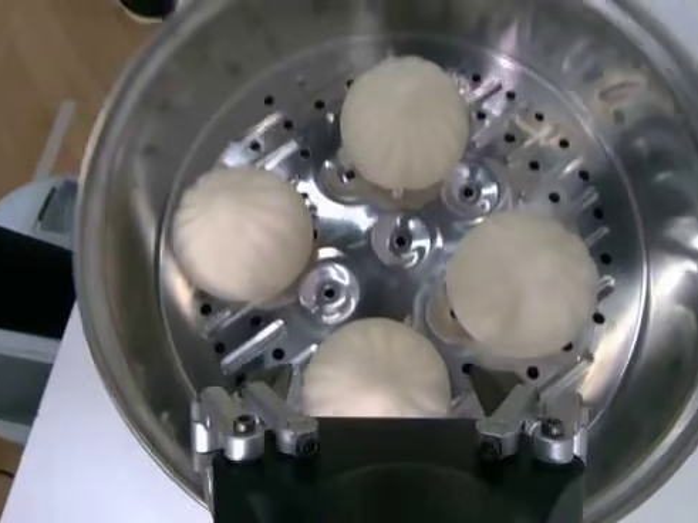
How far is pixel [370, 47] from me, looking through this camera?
305 millimetres
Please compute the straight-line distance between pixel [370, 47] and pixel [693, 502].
421 millimetres
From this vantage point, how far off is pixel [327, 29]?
296 millimetres
